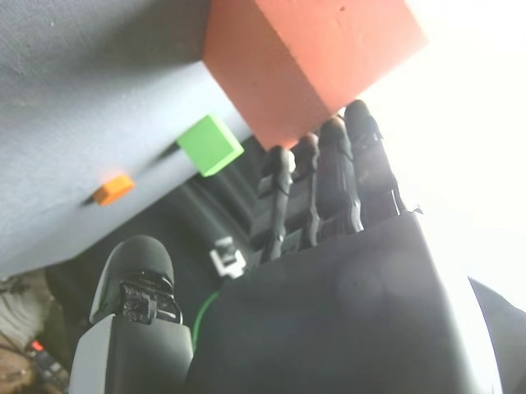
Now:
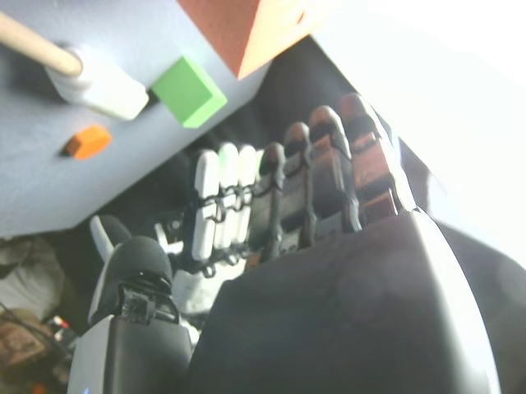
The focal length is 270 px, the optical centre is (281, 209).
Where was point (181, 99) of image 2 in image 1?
[203, 152]
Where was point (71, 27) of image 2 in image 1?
[128, 109]
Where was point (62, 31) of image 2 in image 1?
[120, 113]
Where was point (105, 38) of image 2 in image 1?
[152, 112]
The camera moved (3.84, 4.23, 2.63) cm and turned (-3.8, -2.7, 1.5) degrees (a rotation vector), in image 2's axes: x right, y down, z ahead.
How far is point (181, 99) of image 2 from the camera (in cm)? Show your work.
In image 1: (203, 152)
Lens distortion: small
Corrected for the turn = (203, 152) rotated by (3.8, 2.7, -1.5) degrees = (214, 136)
Disparity in y = 136 - 99 = 37 px
Pixels from centre = 136 - 209 = -73 px
Depth = (focal length × move down - pixels from centre × move ahead) / disparity = (270 × 4.23 - (-73) × 2.63) / 37 = (1142.1 - (-191.99)) / 37 = 1334.09 / 37 = 36.1 cm
